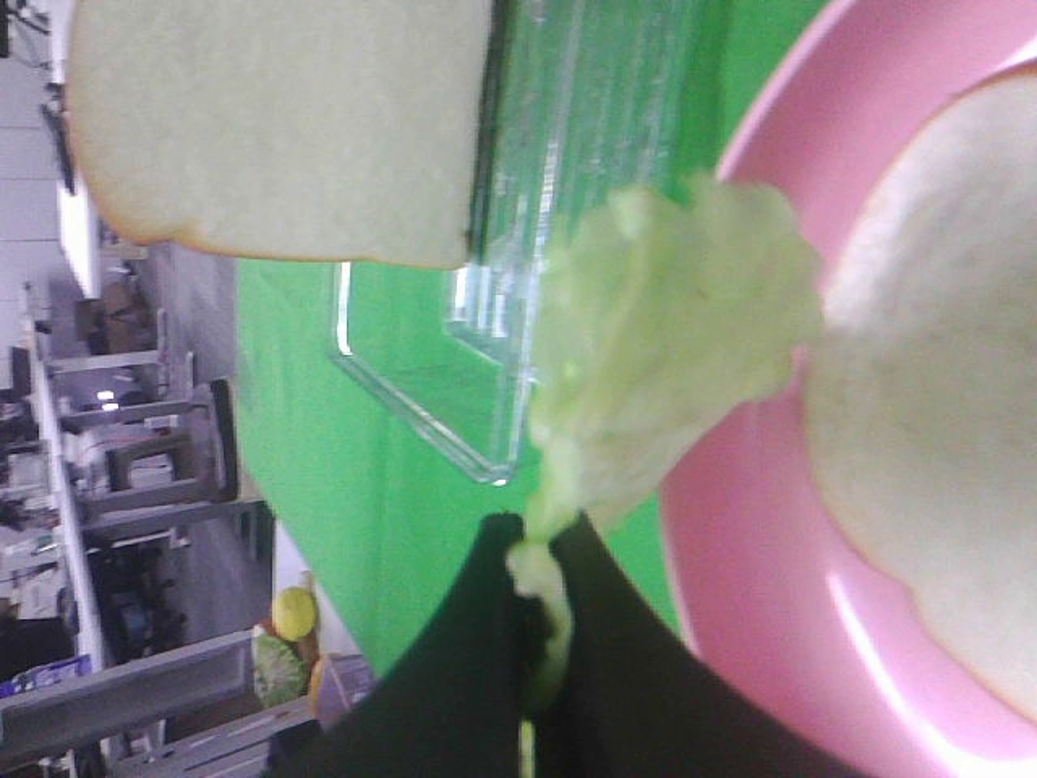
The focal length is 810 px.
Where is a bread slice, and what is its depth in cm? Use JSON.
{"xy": [247, 128], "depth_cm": 25.9}
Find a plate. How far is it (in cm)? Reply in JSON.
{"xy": [819, 636], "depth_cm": 16.9}
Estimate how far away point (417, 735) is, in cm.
6.6
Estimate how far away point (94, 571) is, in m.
2.19
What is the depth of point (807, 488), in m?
0.16
